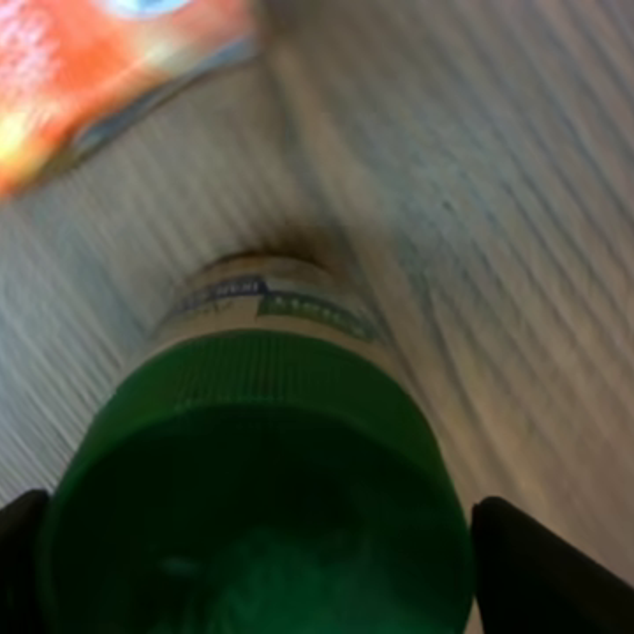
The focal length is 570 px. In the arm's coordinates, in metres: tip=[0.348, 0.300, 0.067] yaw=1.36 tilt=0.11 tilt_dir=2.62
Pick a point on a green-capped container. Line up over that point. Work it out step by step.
Green-capped container: pixel (256, 513)
Where the gripper would land: (279, 524)
Gap right in the image: about -0.004 m
Gap up in the image: about 0.013 m
Image right, in the arm's axes = (cos(yaw), sin(yaw)) = (cos(1.36), sin(1.36)) = (0.209, 0.978)
Image up, in the arm's axes = (-sin(yaw), cos(yaw)) = (-0.978, 0.209)
Move = gap right * image right + gap up * image up = -0.004 * (0.209, 0.978) + 0.013 * (-0.978, 0.209) = (-0.014, -0.001) m
Goal = tip + move = (0.348, 0.300) + (-0.014, -0.001) = (0.334, 0.299) m
Distance to move = sqrt((-0.014)^2 + (-0.001)^2) = 0.014 m
Already lined up (within 0.02 m)? 0.014 < 0.02, so yes
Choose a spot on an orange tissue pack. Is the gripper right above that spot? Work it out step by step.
Orange tissue pack: pixel (16, 78)
Where the gripper would land: (279, 524)
Gap right in the image: about -0.052 m
Gap up in the image: about 0.072 m
Image right, in the arm's axes = (cos(yaw), sin(yaw)) = (cos(1.36), sin(1.36)) = (0.209, 0.978)
Image up, in the arm's axes = (-sin(yaw), cos(yaw)) = (-0.978, 0.209)
Move = gap right * image right + gap up * image up = -0.052 * (0.209, 0.978) + 0.072 * (-0.978, 0.209) = (-0.081, -0.036) m
Goal = tip + move = (0.348, 0.300) + (-0.081, -0.036) = (0.267, 0.264) m
Distance to move = sqrt((-0.081)^2 + (-0.036)^2) = 0.089 m
Lined up (within 0.02 m)? 0.089 >= 0.02, so no
